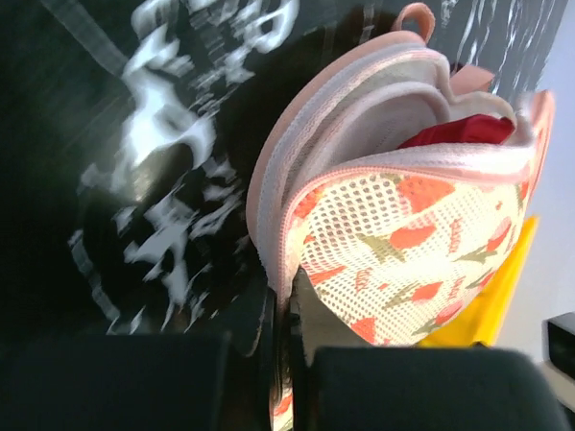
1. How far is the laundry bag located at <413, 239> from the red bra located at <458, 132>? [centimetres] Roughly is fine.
5 centimeters
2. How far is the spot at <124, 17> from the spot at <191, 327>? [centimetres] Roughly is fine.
10 centimeters
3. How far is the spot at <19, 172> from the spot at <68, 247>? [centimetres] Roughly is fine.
2 centimeters
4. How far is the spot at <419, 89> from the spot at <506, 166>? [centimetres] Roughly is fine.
4 centimeters
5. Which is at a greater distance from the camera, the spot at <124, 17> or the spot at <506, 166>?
I'd go with the spot at <506, 166>.
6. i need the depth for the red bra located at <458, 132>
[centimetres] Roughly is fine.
It's about 15 centimeters away.
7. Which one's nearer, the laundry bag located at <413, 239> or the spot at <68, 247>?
The spot at <68, 247> is the nearer one.
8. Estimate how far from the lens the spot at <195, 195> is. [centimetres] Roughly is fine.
The camera is 12 centimeters from the spot at <195, 195>.
